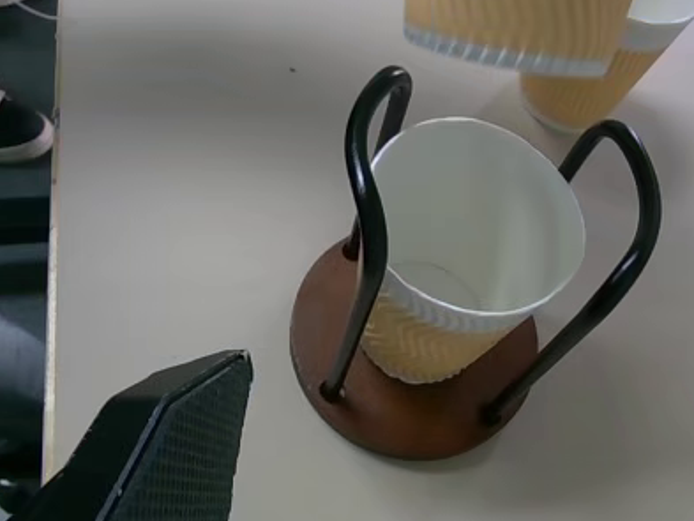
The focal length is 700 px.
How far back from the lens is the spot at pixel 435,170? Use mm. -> about 246 millimeters
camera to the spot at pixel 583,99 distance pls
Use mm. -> about 342 millimeters
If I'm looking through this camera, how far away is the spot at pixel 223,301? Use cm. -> about 29.4 centimeters
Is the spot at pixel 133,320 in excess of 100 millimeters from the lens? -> yes
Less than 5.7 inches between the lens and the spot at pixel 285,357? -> no
